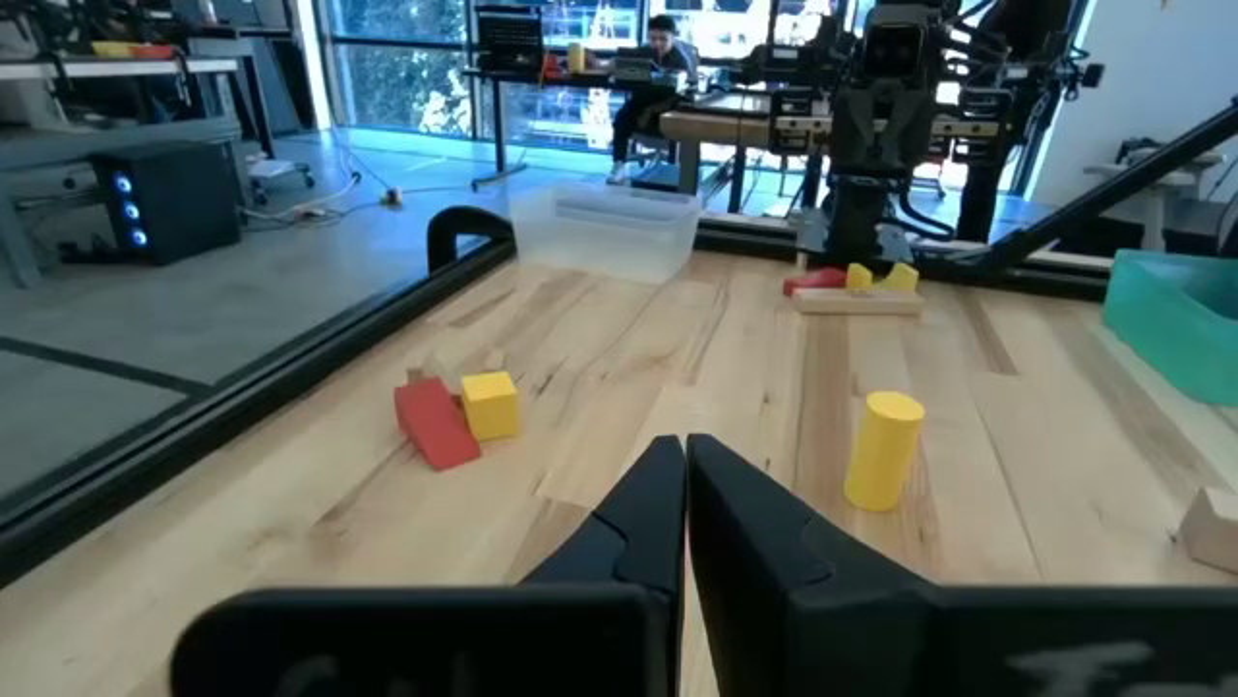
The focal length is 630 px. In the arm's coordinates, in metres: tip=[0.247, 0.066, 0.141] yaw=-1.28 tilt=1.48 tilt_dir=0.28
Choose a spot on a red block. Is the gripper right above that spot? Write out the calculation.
Red block: at (428, 413)
Going straight down, the gripper lands: below the picture
Gap right in the picture ≈ -0.122 m
Gap up in the picture ≈ 0.237 m
Picture right, in the arm's axes = (cos(yaw), sin(yaw)) = (cos(-1.28), sin(-1.28)) = (0.287, -0.958)
Picture up, in the arm's axes = (-sin(yaw), cos(yaw)) = (0.958, 0.287)
Move = gap right * picture right + gap up * picture up = -0.122 * (0.287, -0.958) + 0.237 * (0.958, 0.287) = (0.192, 0.185) m
Target = tip + move = (0.247, 0.066) + (0.192, 0.185) = (0.439, 0.251) m
Distance to move = sqrt(0.192^2 + 0.185^2) = 0.267 m
Lined up (within 0.02 m)? 0.267 >= 0.02, so no
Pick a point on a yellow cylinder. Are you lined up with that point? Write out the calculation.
Yellow cylinder: at (883, 454)
Going straight down, the gripper lands: below the picture
Gap right in the picture ≈ 0.131 m
Gap up in the picture ≈ 0.183 m
Picture right, in the arm's axes = (cos(yaw), sin(yaw)) = (cos(-1.28), sin(-1.28)) = (0.287, -0.958)
Picture up, in the arm's axes = (-sin(yaw), cos(yaw)) = (0.958, 0.287)
Move = gap right * picture right + gap up * picture up = 0.131 * (0.287, -0.958) + 0.183 * (0.958, 0.287) = (0.213, -0.073) m
Target = tip + move = (0.247, 0.066) + (0.213, -0.073) = (0.460, -0.007) m
Distance to move = sqrt(0.213^2 + (-0.073)^2) = 0.225 m
Lined up (within 0.02 m)? 0.225 >= 0.02, so no
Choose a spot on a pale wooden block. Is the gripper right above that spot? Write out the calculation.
Pale wooden block: at (1209, 523)
Going straight down, the gripper lands: below the picture
Gap right in the picture ≈ 0.291 m
Gap up in the picture ≈ 0.155 m
Picture right, in the arm's axes = (cos(yaw), sin(yaw)) = (cos(-1.28), sin(-1.28)) = (0.287, -0.958)
Picture up, in the arm's axes = (-sin(yaw), cos(yaw)) = (0.958, 0.287)
Move = gap right * picture right + gap up * picture up = 0.291 * (0.287, -0.958) + 0.155 * (0.958, 0.287) = (0.232, -0.234) m
Target = tip + move = (0.247, 0.066) + (0.232, -0.234) = (0.479, -0.168) m
Distance to move = sqrt(0.232^2 + (-0.234)^2) = 0.330 m
Lined up (within 0.02 m)? 0.330 >= 0.02, so no
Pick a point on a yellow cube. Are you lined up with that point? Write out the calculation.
Yellow cube: at (488, 390)
Going straight down, the gripper lands: below the picture
Gap right in the picture ≈ -0.087 m
Gap up in the picture ≈ 0.245 m
Picture right, in the arm's axes = (cos(yaw), sin(yaw)) = (cos(-1.28), sin(-1.28)) = (0.287, -0.958)
Picture up, in the arm's axes = (-sin(yaw), cos(yaw)) = (0.958, 0.287)
Move = gap right * picture right + gap up * picture up = -0.087 * (0.287, -0.958) + 0.245 * (0.958, 0.287) = (0.210, 0.154) m
Target = tip + move = (0.247, 0.066) + (0.210, 0.154) = (0.457, 0.220) m
Distance to move = sqrt(0.210^2 + 0.154^2) = 0.260 m
Lined up (within 0.02 m)? 0.260 >= 0.02, so no
